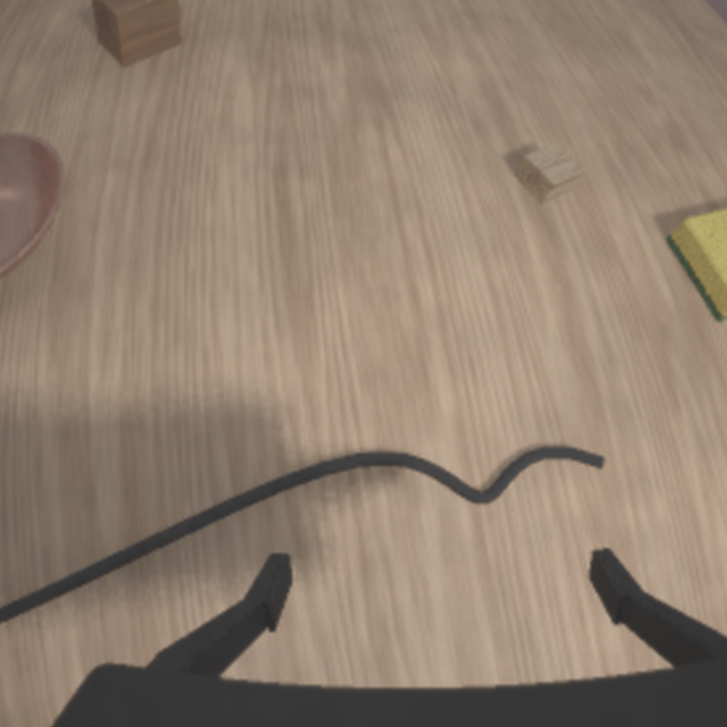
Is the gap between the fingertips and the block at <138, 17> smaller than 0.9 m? Yes
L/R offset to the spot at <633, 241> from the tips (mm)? Right by 142 mm
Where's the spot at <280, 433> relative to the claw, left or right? Left
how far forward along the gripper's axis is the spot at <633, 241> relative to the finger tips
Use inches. Approx. 8.7 in
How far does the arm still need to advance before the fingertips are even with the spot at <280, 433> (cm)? Approx. 9.3 cm
